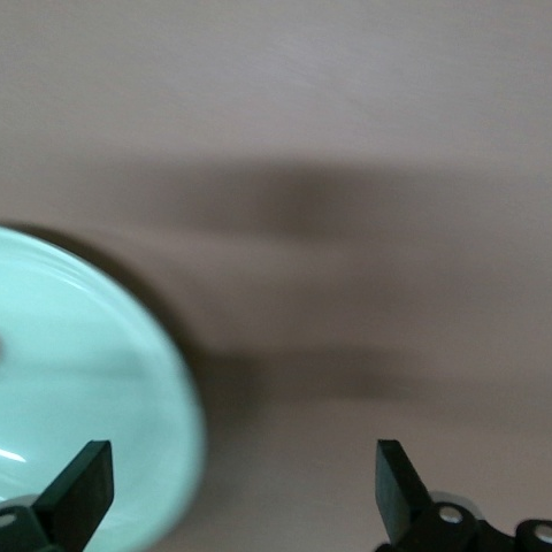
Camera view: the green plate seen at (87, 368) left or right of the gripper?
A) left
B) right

A

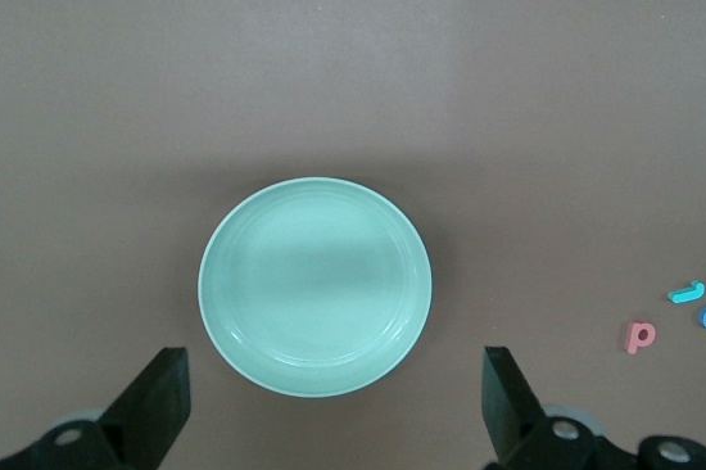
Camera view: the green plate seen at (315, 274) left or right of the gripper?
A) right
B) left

B

